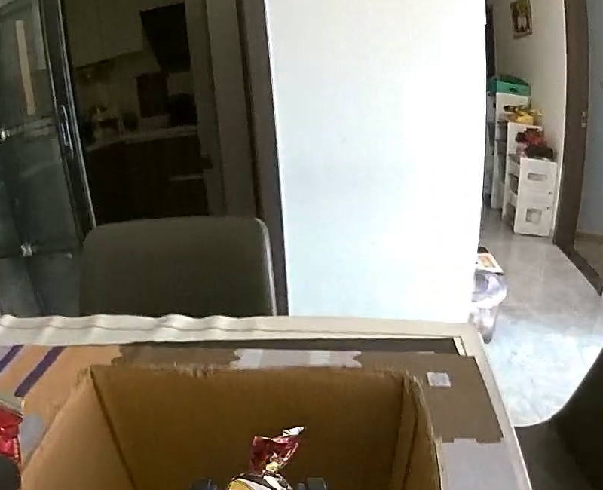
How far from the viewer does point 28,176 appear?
1.616 meters

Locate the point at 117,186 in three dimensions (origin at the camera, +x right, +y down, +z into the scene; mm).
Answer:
(-1425, -519, 3495)

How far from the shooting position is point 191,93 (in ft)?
11.372

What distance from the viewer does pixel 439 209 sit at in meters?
1.359

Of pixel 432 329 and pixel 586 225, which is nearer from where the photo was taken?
pixel 432 329

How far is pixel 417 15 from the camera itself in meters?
1.168

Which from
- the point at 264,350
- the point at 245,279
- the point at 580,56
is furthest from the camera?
the point at 580,56

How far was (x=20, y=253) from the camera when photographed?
1.747 m

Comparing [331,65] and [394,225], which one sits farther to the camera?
[394,225]

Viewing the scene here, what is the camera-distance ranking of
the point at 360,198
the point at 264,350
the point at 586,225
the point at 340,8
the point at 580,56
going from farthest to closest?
the point at 586,225 > the point at 580,56 > the point at 360,198 > the point at 340,8 > the point at 264,350

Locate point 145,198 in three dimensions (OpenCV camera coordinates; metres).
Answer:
(-1.195, -0.401, 3.507)

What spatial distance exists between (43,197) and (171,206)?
1.856m

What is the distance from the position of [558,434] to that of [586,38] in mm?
3157

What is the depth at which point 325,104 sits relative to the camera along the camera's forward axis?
4.222ft

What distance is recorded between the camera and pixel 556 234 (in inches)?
125.57

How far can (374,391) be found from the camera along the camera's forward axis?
0.292m

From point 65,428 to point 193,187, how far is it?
10.800 feet

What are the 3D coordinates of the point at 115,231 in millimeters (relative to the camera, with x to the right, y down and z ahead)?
(-341, -38, 822)

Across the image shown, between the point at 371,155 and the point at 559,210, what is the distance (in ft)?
8.222

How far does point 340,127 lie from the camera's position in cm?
130.7

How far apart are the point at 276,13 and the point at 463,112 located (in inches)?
22.88

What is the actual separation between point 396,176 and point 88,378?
1.164 meters

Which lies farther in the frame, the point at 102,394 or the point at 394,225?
the point at 394,225
